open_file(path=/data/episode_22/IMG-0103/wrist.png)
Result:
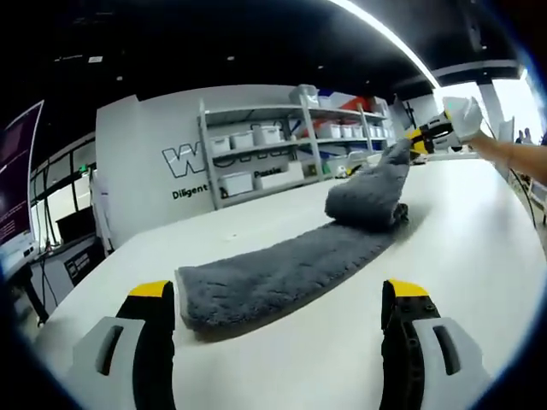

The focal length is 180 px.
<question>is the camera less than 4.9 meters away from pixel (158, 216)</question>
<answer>yes</answer>
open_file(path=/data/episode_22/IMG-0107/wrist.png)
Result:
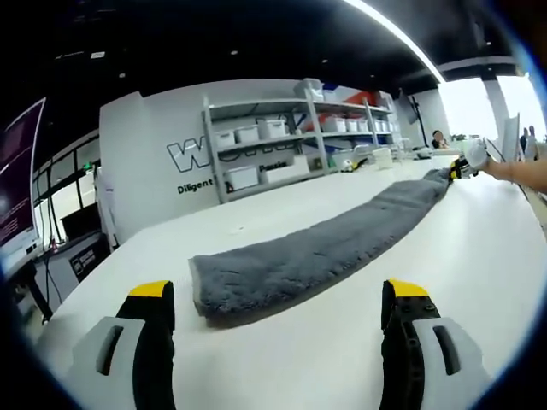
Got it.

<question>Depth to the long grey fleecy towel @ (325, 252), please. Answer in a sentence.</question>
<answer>It's roughly 0.21 meters from the lens.</answer>
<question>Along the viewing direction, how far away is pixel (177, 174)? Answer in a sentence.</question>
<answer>It's roughly 2.32 meters from the lens.</answer>
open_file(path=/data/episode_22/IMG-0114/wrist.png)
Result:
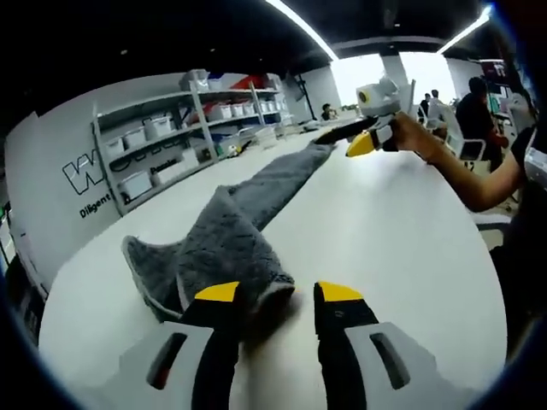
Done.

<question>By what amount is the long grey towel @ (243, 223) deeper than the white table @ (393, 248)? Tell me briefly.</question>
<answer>About 0.06 meters further away.</answer>
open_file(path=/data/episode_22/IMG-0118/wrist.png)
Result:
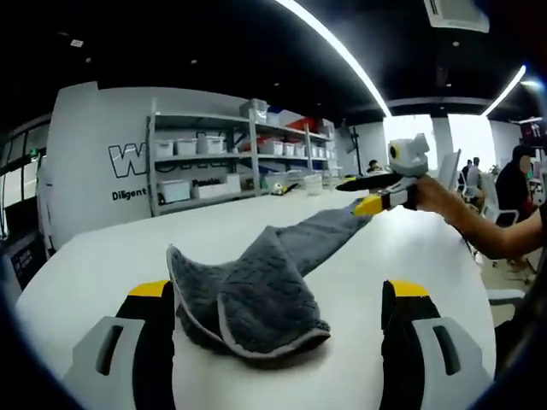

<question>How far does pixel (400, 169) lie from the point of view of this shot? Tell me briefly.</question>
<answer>0.27 meters or so.</answer>
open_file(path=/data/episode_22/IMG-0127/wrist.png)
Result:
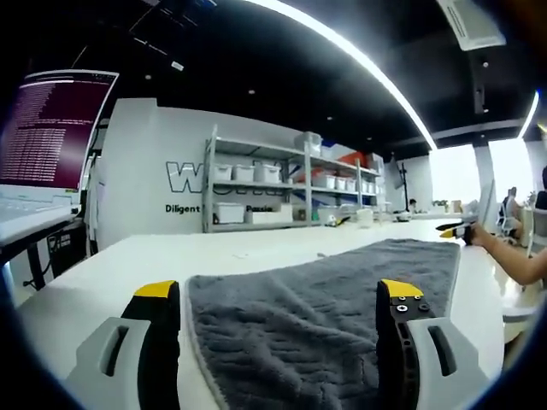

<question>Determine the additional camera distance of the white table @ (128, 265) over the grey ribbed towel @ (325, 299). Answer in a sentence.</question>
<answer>It's 0.09 meters farther away.</answer>
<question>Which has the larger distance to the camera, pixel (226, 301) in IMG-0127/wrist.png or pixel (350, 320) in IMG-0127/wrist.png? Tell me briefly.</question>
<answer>Farther: pixel (226, 301) in IMG-0127/wrist.png</answer>
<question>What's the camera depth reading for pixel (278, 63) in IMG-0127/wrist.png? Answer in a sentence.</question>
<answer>It's 1.83 meters away.</answer>
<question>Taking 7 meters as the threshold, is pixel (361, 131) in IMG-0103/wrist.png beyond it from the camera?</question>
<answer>no</answer>
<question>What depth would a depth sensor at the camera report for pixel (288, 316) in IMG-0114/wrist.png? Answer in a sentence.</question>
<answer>It's about 0.11 meters away.</answer>
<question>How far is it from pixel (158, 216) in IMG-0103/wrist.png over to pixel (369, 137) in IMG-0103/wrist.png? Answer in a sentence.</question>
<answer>I get 4.01 meters.</answer>
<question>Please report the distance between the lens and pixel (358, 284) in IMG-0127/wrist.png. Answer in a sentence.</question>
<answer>The camera is 0.26 meters from pixel (358, 284) in IMG-0127/wrist.png.</answer>
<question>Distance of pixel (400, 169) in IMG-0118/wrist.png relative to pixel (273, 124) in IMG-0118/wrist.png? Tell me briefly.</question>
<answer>Looks like 3.12 meters.</answer>
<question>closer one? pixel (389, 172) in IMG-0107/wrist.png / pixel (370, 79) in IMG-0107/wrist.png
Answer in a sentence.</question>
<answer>Pixel (389, 172) in IMG-0107/wrist.png is closest.</answer>
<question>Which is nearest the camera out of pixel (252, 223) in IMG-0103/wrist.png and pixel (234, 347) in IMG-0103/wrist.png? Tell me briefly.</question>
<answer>Should be pixel (234, 347) in IMG-0103/wrist.png.</answer>
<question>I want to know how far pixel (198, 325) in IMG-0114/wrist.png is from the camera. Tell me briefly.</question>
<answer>Roughly 0.06 meters.</answer>
